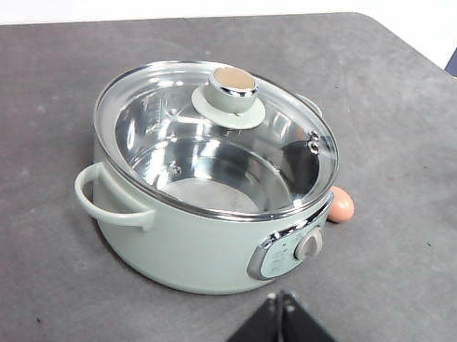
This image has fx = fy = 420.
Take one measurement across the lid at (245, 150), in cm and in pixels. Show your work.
True span ≈ 23.6 cm
Edges: (98, 101), (333, 180)
Apparent span = √((333 - 98)² + (180 - 101)²) = 248 px
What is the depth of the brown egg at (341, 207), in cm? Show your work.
True span ≈ 4.3 cm
Edges: (340, 222), (344, 190)
Apparent span = √((344 - 340)² + (222 - 190)²) = 32 px
Distance = focal length · true span / apparent span = 420 · 4.3 / 32 = 56.4 cm
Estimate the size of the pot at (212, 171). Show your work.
True span ≈ 22.0 cm
Edges: (94, 148), (327, 210)
Apparent span = √((327 - 94)² + (210 - 148)²) = 241 px
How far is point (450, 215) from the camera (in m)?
0.652
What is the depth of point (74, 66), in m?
0.657
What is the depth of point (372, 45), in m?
1.026
